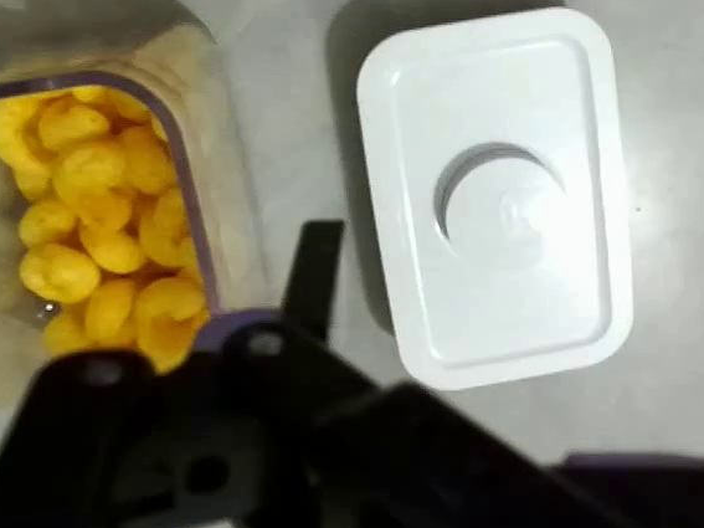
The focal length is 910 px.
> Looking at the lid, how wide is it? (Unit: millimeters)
110mm.
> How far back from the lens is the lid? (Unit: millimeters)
427mm.
